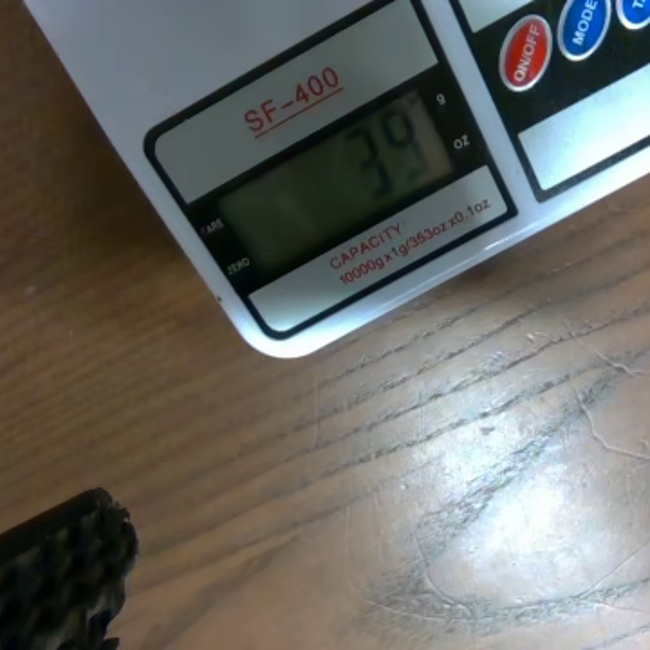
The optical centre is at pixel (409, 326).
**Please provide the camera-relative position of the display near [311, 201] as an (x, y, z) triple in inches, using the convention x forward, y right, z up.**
(5.3, -0.9, 1.1)

